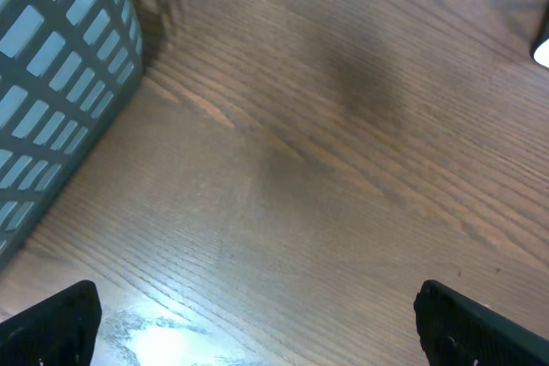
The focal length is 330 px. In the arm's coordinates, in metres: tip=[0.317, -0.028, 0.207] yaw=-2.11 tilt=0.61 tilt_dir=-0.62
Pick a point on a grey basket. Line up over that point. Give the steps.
Grey basket: at (34, 60)
Going straight down, the gripper lands at: (240, 255)
Error right in the image ≈ -0.116 m
Error up in the image ≈ 0.110 m
Image right, in the arm's axes = (cos(yaw), sin(yaw)) = (cos(-2.11), sin(-2.11)) = (-0.513, -0.858)
Image up, in the arm's axes = (-sin(yaw), cos(yaw)) = (0.858, -0.513)
Move = error right * image right + error up * image up = -0.116 * (-0.513, -0.858) + 0.110 * (0.858, -0.513) = (0.154, 0.043) m
New position = tip + move = (0.317, -0.028) + (0.154, 0.043) = (0.471, 0.015) m
Length of the move = sqrt(0.154^2 + 0.043^2) = 0.160 m
Already lined up (within 0.02 m)? 0.160 >= 0.02, so no
